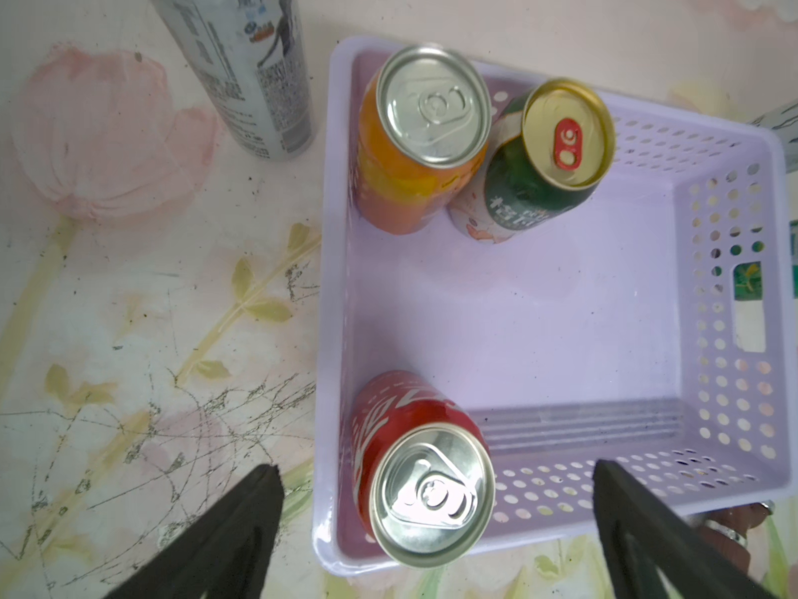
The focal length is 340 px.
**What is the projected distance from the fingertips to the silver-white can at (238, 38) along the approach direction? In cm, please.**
Roughly 10.0 cm ahead of the tips.

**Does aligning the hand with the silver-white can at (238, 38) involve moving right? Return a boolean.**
False

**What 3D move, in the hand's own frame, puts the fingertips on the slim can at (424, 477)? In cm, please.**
Shift 0.5 cm left, 4.0 cm down and 3.0 cm forward.

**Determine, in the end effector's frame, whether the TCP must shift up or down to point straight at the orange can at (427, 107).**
It's up.

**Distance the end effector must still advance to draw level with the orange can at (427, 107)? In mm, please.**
Roughly 108 mm ahead of the tips.

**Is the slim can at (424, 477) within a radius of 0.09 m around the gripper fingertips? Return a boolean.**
True

